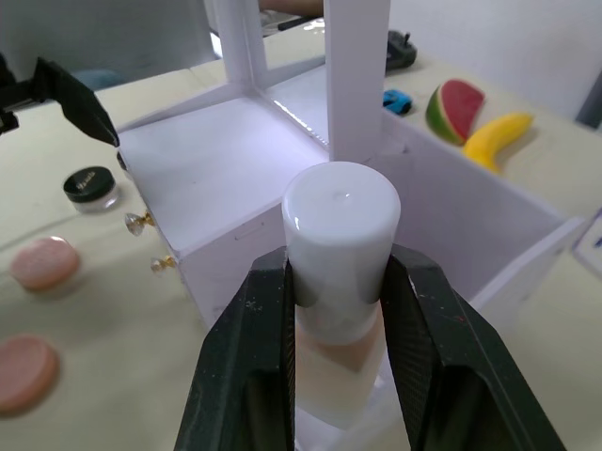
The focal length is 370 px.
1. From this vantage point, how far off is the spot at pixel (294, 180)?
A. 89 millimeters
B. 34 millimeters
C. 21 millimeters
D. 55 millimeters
A
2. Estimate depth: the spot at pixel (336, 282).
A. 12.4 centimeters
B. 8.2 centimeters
B
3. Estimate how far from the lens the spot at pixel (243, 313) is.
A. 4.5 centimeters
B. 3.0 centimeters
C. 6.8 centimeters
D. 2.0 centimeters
C
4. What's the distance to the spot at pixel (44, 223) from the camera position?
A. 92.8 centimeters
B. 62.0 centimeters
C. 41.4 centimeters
C
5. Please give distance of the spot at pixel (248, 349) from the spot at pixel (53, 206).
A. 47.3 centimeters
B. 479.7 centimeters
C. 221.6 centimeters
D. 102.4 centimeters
A
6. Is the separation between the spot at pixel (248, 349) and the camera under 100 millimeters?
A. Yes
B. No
A
